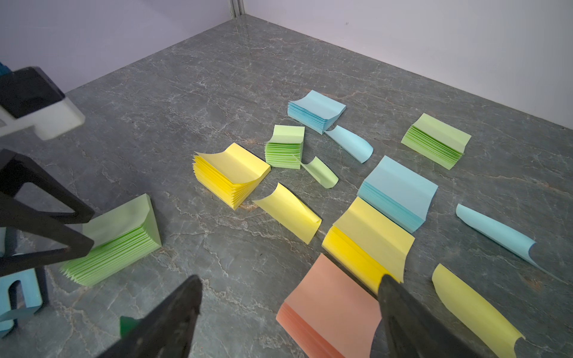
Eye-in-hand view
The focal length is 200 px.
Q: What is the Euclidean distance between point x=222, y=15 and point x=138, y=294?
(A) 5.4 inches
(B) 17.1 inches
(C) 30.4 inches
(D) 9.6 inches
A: (C) 30.4 inches
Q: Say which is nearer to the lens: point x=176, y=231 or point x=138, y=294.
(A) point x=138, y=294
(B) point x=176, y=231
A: (A) point x=138, y=294
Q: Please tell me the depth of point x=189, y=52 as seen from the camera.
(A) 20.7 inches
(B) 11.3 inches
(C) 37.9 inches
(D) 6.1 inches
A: (A) 20.7 inches
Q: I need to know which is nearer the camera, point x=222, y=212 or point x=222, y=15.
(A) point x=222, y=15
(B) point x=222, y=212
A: (B) point x=222, y=212
